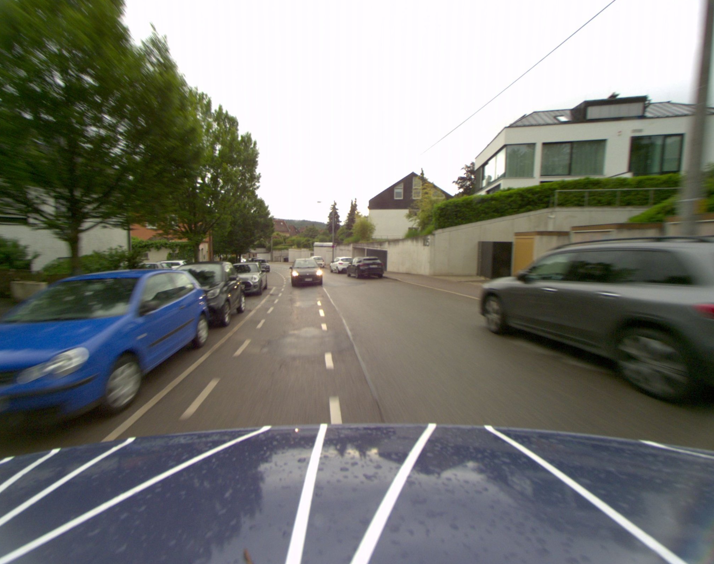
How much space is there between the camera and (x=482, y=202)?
20.2 metres

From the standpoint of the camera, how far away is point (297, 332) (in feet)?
24.0

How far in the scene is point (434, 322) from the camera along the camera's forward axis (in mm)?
8232

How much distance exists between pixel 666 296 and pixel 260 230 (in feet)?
115

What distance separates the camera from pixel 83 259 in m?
12.3

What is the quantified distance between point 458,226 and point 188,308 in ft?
60.1

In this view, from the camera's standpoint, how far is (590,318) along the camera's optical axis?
4287mm

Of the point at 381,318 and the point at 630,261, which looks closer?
the point at 630,261

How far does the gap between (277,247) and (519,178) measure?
187 ft

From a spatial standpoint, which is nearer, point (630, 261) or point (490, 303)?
point (630, 261)

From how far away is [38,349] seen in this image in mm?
2831

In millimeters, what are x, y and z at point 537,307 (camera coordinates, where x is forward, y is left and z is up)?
(5297, -2734, -377)

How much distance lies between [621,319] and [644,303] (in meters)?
0.26

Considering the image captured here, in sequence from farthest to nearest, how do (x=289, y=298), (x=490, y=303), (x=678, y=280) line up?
(x=289, y=298) > (x=490, y=303) > (x=678, y=280)

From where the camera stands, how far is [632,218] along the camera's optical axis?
18647 millimetres

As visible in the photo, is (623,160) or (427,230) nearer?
(427,230)

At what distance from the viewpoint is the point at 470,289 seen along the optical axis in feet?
46.9

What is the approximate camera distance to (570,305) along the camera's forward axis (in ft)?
15.1

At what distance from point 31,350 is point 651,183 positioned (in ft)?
82.5

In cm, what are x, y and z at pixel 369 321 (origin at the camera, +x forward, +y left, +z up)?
(839, -27, -99)

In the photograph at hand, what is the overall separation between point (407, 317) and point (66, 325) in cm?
713

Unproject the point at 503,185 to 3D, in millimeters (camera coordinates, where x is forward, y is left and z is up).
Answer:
(26322, -11419, 7645)

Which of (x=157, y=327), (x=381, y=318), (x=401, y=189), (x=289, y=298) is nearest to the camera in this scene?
(x=157, y=327)
